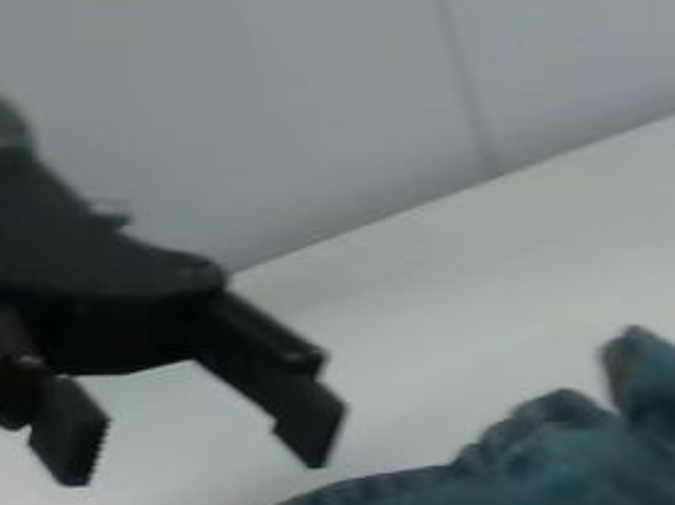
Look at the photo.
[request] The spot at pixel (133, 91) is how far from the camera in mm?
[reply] around 829 mm
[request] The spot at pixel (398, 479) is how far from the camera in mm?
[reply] around 515 mm
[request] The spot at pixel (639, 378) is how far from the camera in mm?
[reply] around 513 mm
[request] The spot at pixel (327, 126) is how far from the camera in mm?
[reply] around 862 mm
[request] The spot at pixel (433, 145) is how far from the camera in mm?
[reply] around 880 mm
